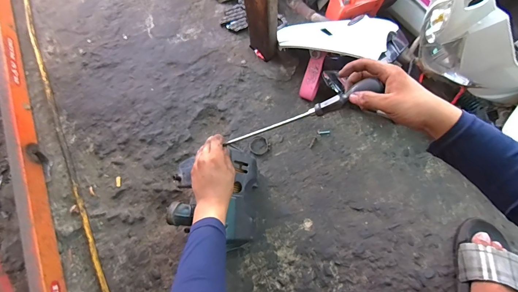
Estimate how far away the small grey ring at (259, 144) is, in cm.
70.8
